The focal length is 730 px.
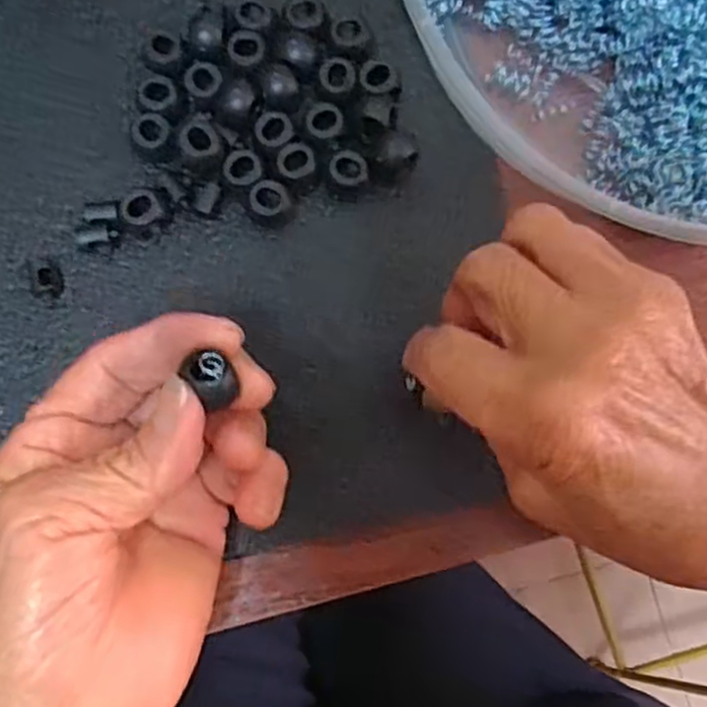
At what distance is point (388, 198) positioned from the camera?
281mm

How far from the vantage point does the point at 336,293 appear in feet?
0.908

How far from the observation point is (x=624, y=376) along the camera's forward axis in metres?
0.183

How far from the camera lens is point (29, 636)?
17.8cm

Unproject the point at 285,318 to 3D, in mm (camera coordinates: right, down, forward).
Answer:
(-25, -13, 271)

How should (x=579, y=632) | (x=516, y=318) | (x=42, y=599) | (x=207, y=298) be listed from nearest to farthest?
1. (x=42, y=599)
2. (x=516, y=318)
3. (x=207, y=298)
4. (x=579, y=632)

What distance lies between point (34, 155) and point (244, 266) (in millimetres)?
93

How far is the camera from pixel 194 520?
9.09 inches

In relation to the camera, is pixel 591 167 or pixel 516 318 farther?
pixel 591 167

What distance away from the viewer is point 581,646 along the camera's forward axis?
0.763 metres

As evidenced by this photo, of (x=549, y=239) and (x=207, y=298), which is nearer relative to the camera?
(x=549, y=239)

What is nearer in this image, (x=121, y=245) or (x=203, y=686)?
(x=121, y=245)

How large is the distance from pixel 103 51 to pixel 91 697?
235mm

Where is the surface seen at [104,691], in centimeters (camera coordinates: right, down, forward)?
(-6.6, 9.0, 18.8)

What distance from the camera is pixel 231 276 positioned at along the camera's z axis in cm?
27.2

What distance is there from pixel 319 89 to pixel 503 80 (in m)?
0.071

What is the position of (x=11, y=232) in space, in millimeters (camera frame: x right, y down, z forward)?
(-129, -46, 276)

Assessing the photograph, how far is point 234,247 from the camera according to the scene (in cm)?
27.4

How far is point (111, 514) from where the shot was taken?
19.0 centimetres

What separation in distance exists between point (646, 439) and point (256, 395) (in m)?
0.105

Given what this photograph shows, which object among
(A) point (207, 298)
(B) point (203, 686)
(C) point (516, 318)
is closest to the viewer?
(C) point (516, 318)

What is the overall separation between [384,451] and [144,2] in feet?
0.659

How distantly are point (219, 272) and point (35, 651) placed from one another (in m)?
0.143
